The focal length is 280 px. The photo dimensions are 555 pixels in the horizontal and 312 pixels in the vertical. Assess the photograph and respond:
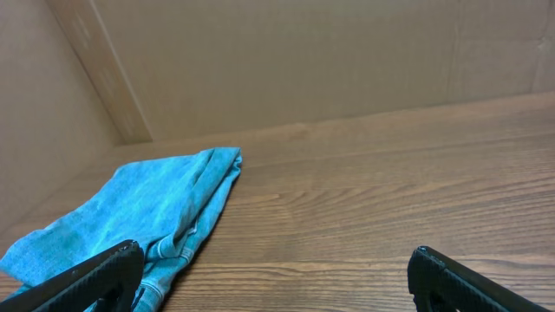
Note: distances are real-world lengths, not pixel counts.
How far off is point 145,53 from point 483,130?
0.650m

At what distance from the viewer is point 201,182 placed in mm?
387

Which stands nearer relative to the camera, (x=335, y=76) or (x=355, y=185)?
(x=355, y=185)

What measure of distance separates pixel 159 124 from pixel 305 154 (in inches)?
15.16

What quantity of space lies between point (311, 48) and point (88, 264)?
1.763 ft

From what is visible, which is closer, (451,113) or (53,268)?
(53,268)

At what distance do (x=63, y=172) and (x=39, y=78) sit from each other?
19.1cm

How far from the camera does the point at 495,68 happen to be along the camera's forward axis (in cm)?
52.1

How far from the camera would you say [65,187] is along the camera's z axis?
57.6cm

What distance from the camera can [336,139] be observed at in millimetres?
521

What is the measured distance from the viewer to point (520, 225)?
285mm

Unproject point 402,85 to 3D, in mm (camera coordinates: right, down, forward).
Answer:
(246, -142, 555)

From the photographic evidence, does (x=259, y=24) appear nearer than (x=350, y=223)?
No

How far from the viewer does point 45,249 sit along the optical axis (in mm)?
307

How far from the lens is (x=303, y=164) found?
0.471m

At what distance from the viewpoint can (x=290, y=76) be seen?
0.574 m

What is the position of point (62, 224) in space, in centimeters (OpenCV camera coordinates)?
(-27.2, 8.5, 35.0)
